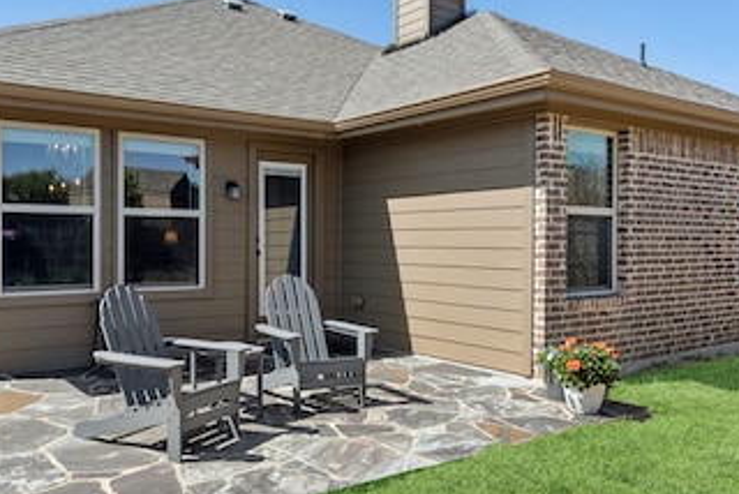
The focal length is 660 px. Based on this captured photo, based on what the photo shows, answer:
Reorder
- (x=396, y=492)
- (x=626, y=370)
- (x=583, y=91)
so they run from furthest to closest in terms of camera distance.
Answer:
(x=626, y=370)
(x=583, y=91)
(x=396, y=492)

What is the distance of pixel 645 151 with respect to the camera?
6851 millimetres

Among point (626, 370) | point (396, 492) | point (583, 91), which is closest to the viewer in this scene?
point (396, 492)

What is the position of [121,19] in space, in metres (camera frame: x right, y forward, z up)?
(-3.12, 7.98, 2.86)

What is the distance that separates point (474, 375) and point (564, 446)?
1974mm

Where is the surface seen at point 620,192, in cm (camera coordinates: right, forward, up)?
(242, 671, 54)

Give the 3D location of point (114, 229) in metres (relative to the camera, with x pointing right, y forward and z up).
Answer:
(-2.53, 6.33, 0.18)

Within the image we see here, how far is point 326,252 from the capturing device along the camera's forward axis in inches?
316

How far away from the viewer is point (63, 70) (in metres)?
6.13

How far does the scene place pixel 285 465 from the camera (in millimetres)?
3783

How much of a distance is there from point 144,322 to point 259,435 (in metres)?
1.25

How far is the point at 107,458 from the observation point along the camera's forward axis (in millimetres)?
3796

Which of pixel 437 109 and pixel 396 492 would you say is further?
pixel 437 109

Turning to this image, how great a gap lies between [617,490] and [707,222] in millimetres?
4864

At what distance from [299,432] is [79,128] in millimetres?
3723

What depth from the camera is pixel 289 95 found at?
7.70 m

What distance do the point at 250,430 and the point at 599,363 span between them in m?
2.60

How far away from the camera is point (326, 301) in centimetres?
809

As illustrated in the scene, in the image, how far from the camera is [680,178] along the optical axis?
723cm

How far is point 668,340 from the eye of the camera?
7.20 metres

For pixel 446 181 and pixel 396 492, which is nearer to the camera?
pixel 396 492

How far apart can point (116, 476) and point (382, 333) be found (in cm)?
438

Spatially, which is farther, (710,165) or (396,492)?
(710,165)
